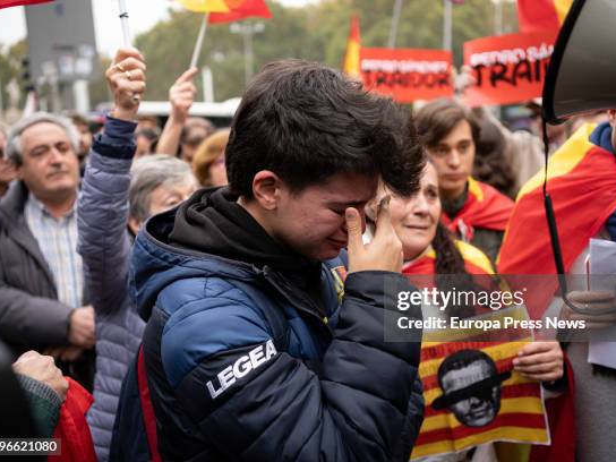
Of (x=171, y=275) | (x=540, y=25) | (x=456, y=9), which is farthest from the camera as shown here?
(x=456, y=9)

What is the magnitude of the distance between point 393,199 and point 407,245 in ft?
0.57

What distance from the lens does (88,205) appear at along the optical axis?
265cm

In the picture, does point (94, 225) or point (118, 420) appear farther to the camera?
point (94, 225)

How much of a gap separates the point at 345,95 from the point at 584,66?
2.12ft

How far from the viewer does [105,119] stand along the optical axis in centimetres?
259

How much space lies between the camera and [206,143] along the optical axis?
16.5ft

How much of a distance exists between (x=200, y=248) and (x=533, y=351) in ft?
3.77

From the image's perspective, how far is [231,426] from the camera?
1.34 m

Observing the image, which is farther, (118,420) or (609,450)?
(609,450)

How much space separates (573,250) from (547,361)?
0.39 metres

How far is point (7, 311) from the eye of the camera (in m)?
3.31

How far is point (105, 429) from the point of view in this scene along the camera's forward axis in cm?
261

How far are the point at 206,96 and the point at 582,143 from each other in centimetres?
3490

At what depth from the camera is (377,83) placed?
6.07 meters

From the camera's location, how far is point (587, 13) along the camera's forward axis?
5.57 feet

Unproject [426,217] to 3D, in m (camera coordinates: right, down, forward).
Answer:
(0.43, -0.05, 2.65)

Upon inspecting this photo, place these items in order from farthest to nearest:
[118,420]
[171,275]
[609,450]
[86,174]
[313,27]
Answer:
[313,27], [86,174], [609,450], [118,420], [171,275]

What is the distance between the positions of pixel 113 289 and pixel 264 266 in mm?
1493

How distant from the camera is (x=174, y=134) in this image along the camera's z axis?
11.7 feet

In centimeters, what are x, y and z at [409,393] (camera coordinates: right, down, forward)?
(20, 32, 144)

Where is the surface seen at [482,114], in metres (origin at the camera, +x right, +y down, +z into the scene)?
(1.30, -0.86, 5.42)

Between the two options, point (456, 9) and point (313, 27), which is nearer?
point (456, 9)
